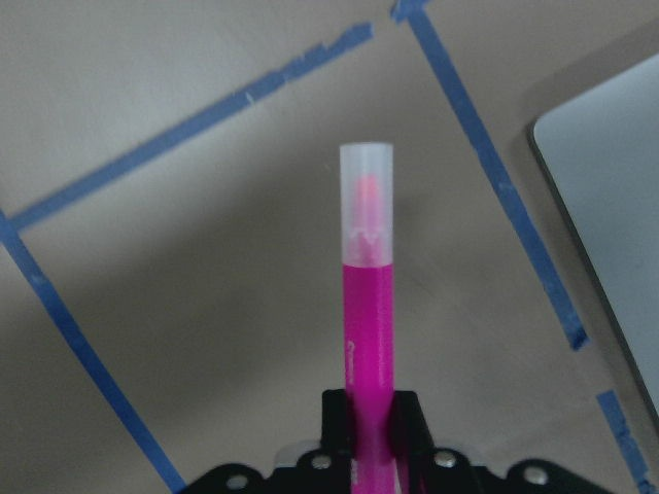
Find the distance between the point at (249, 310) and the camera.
approx. 10 in

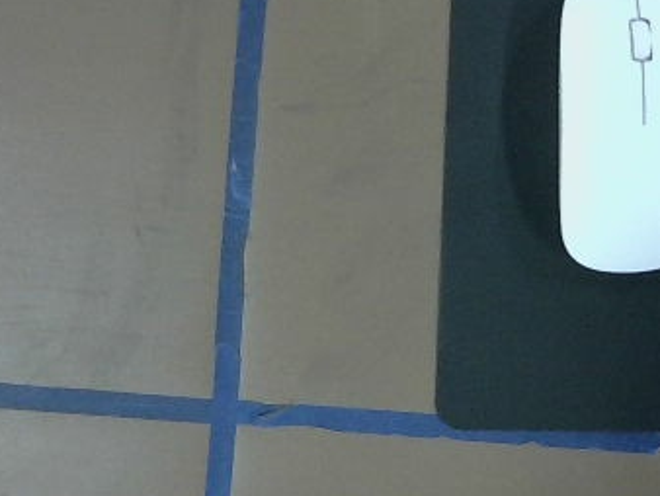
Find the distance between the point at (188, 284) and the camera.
approx. 14 in

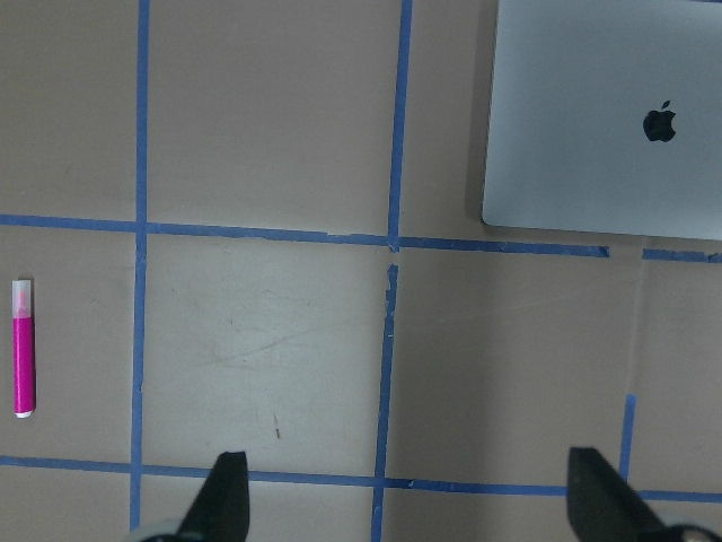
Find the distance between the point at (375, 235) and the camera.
approx. 20 in

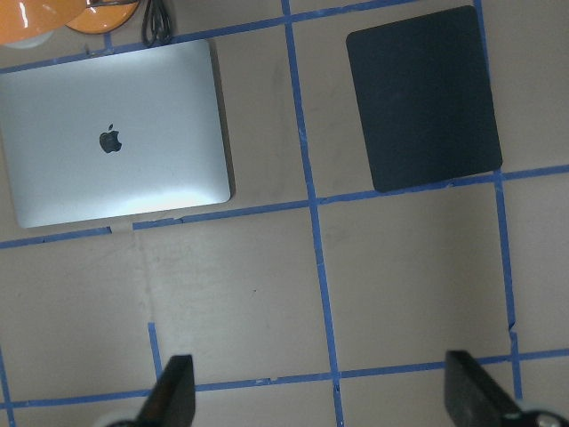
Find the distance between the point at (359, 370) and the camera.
approx. 22 in

